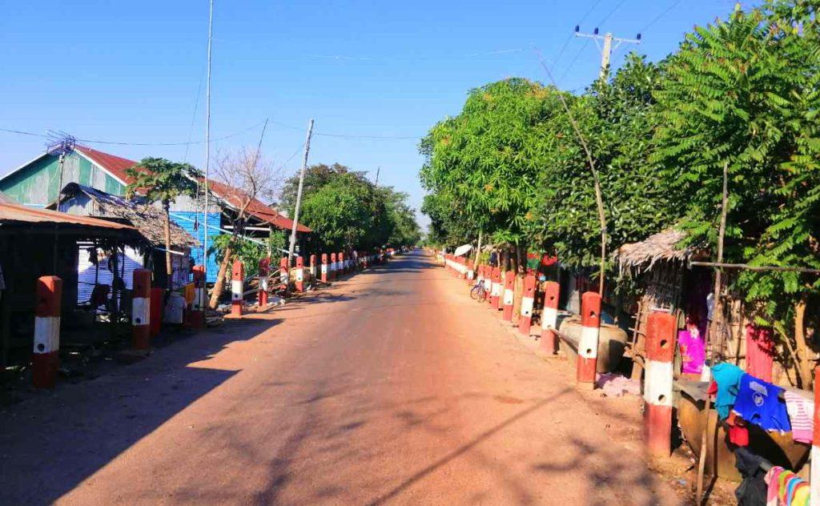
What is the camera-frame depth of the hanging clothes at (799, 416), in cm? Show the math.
Opposite edges: (797, 391), (807, 443)
Physical span parallel to the image plane ~ 38.9 cm
Span in pixels = sqrt((807 - 797)**2 + (443 - 391)**2) = 53 px
Focal length ~ 610 px
Distance = focal length * physical span / span in pixels = 610 * 38.9 / 53 = 447.7 cm
